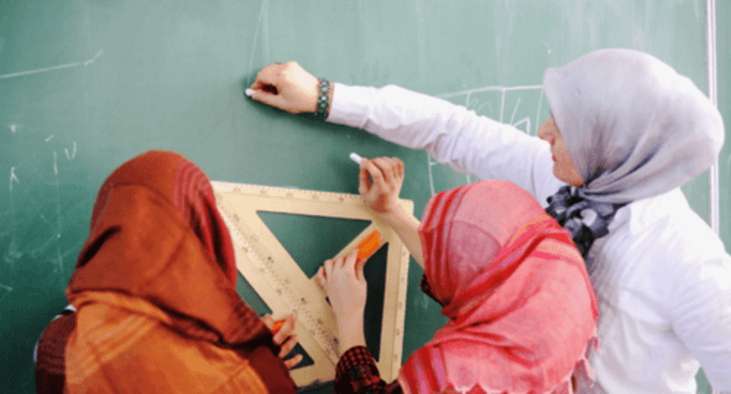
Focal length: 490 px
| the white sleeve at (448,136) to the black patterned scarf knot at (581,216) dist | 29.1 centimetres. |
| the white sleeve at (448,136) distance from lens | 95.5 centimetres. |
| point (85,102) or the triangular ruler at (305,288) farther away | The triangular ruler at (305,288). |
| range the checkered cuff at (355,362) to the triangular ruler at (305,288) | 20.0 centimetres. |
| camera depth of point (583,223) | 76.8 centimetres. |
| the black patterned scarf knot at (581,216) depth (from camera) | 79.1 centimetres. |
